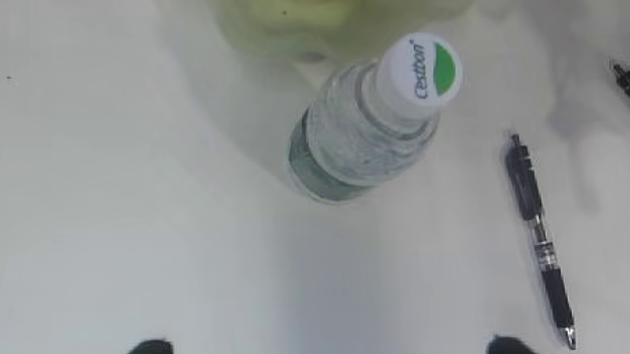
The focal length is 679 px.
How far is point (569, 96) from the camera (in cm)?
48.1
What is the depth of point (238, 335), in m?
0.41
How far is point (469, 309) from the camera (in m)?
0.44
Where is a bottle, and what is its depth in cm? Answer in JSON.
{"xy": [373, 127], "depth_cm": 29.6}
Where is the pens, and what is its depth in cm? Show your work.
Position in the image: (539, 238)
Opposite edges: (510, 135), (569, 350)
Apparent span = sqrt((569 - 510)^2 + (350 - 135)^2) = 223 px
Actual span: about 14.8 cm
Depth = focal length * actual span / apparent span = 679 * 14.8 / 223 = 45.1 cm
